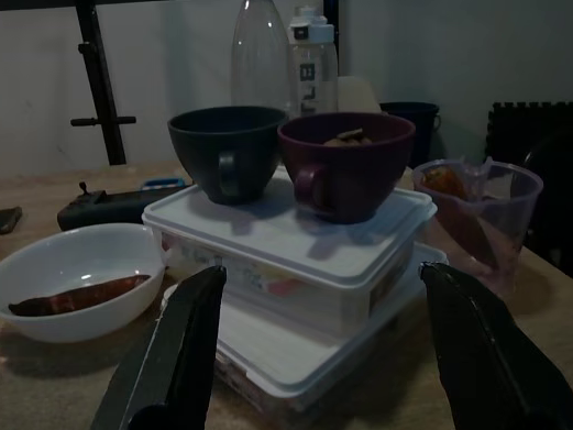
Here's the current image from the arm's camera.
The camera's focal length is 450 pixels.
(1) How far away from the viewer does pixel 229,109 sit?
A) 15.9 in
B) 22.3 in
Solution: A) 15.9 in
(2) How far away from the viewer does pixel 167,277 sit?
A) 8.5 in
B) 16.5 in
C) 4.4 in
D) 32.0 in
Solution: B) 16.5 in
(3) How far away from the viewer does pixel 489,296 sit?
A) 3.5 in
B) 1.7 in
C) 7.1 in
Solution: A) 3.5 in
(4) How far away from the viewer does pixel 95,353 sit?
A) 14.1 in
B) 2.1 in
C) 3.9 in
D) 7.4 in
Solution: A) 14.1 in
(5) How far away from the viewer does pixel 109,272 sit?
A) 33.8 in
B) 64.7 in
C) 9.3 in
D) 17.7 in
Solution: D) 17.7 in
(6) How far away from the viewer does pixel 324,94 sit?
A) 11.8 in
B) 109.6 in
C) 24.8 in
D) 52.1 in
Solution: C) 24.8 in
